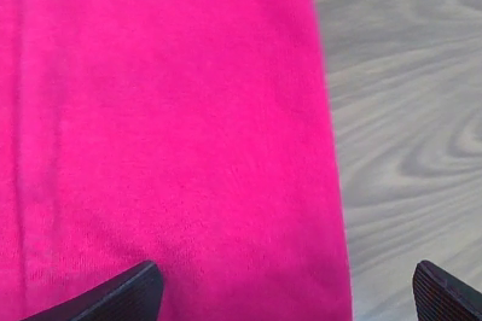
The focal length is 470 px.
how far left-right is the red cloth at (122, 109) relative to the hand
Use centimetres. left 5.5
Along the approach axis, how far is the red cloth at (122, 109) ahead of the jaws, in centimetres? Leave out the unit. 4.9
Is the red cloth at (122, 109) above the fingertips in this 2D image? yes
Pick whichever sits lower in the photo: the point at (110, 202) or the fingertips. the fingertips
